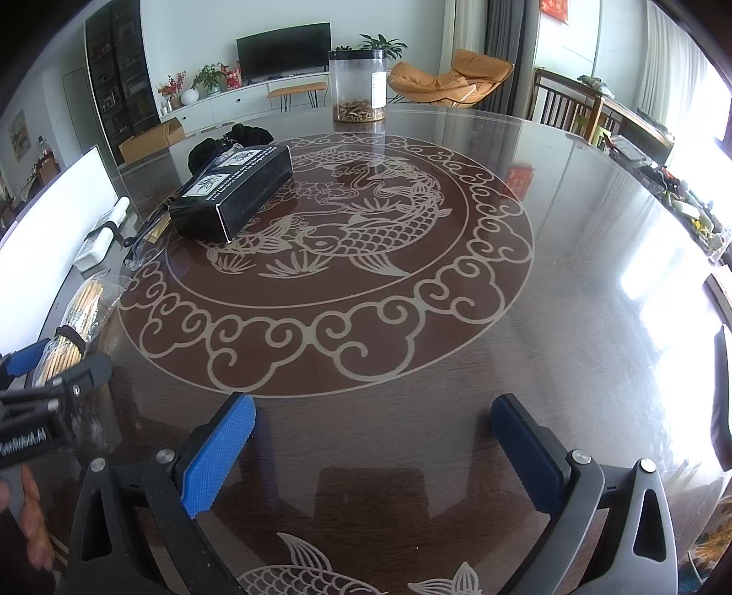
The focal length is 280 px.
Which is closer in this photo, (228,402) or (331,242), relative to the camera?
(228,402)

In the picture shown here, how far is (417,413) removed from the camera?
11.5cm

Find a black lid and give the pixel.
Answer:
(357, 55)

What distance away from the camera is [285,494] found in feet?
0.309

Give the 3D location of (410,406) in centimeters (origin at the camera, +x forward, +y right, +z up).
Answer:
(11.7, 1.7, -4.0)

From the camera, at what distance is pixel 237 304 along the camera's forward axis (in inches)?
5.92

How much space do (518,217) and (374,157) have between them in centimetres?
15.8

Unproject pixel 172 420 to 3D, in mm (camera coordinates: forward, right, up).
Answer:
(108, -99, -53)

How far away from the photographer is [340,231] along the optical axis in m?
0.186

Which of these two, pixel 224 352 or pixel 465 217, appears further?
pixel 465 217

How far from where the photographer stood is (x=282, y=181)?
0.226m

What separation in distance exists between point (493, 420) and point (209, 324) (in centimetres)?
15.3

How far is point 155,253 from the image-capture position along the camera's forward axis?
184mm

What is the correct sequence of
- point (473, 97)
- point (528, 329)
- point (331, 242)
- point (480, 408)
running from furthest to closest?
point (473, 97) → point (331, 242) → point (528, 329) → point (480, 408)

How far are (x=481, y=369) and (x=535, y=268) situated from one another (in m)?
0.093

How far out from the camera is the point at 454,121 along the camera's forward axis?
1.236 ft

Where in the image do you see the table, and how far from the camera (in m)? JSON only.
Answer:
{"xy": [572, 321], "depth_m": 0.143}

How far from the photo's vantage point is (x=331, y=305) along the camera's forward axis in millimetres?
150
